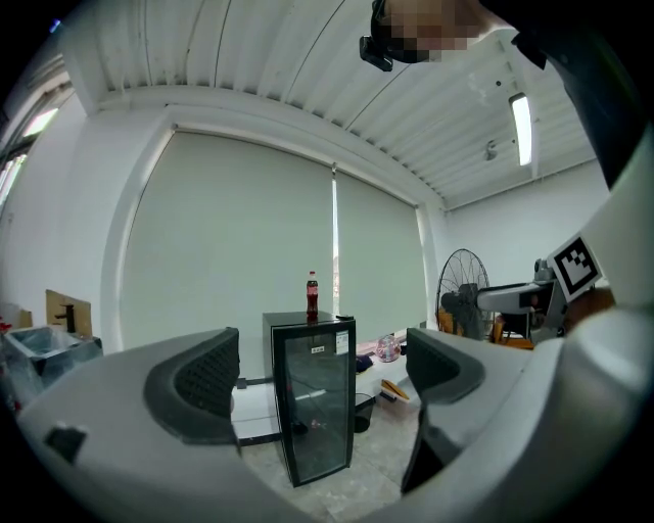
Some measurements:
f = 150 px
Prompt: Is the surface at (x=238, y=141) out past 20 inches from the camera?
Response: yes

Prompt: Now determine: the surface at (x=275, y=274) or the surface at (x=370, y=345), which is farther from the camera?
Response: the surface at (x=370, y=345)

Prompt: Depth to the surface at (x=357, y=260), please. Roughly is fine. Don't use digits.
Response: sixty inches

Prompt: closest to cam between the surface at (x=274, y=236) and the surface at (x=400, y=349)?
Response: the surface at (x=274, y=236)

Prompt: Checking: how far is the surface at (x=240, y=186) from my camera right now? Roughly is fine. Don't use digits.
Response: forty-two inches

